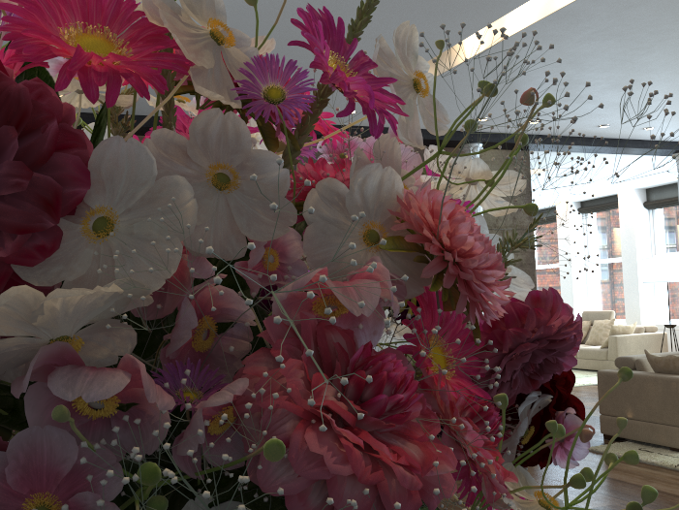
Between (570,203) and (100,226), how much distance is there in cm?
1651

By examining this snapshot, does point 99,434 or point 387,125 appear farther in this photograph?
point 387,125

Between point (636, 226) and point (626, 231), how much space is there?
240 millimetres

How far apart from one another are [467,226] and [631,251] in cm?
1498

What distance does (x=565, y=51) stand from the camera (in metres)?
6.08

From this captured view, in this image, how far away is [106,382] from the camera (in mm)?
288

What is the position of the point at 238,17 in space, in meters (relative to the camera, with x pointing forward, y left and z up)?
(5.18, 0.60, 1.42)

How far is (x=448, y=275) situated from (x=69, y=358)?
17 centimetres

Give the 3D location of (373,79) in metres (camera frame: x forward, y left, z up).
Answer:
(0.43, -0.02, 0.09)

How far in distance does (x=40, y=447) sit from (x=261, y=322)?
0.17 meters

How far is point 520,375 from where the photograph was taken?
19.8 inches

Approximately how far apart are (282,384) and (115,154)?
11cm

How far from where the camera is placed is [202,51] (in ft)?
1.18

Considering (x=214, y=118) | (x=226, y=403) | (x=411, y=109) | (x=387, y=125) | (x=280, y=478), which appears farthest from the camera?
(x=387, y=125)

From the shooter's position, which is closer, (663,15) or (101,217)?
(101,217)

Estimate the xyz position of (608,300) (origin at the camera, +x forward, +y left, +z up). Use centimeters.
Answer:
(1561, -497, -83)

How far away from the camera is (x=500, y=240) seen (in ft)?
1.65

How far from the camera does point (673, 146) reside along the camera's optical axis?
32.5 ft

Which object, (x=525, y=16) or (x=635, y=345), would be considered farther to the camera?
(x=635, y=345)

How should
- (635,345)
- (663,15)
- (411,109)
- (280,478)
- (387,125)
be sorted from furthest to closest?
1. (635,345)
2. (387,125)
3. (663,15)
4. (411,109)
5. (280,478)

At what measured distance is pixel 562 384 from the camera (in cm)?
53

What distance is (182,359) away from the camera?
38 cm

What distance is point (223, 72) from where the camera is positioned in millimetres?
371
